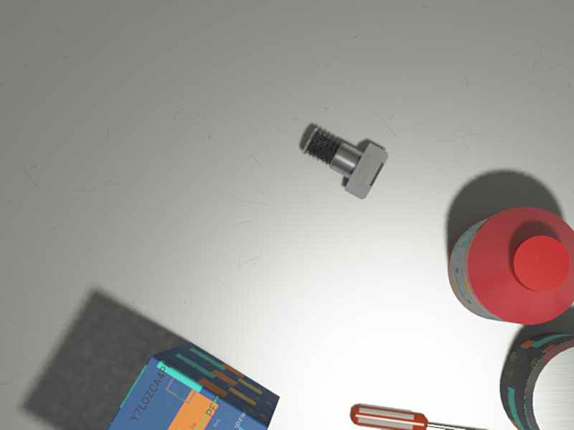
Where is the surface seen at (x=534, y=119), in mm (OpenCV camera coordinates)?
(166, -64, 833)

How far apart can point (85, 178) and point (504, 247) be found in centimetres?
29.9

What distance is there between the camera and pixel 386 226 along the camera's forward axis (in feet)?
2.726

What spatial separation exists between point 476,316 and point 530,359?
0.285 ft

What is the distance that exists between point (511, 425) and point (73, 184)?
0.335 meters

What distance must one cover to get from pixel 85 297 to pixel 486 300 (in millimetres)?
279

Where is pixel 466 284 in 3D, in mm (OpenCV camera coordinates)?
(107, 42, 734)

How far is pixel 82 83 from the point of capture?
2.765 feet

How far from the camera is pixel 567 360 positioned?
713mm

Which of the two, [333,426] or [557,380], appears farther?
[333,426]

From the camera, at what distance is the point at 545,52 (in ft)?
2.742

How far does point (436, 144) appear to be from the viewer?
83.4 cm

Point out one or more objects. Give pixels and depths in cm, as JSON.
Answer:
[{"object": "screwdriver", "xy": [394, 419], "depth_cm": 80.9}, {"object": "bolt", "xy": [349, 162], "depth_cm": 80.9}]

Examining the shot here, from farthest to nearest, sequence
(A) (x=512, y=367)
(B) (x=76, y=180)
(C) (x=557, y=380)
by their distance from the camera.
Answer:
(B) (x=76, y=180) → (A) (x=512, y=367) → (C) (x=557, y=380)

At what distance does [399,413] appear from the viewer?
810 mm

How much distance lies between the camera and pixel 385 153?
0.816 m

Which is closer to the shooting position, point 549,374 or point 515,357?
point 549,374

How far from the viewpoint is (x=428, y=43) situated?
0.838 metres
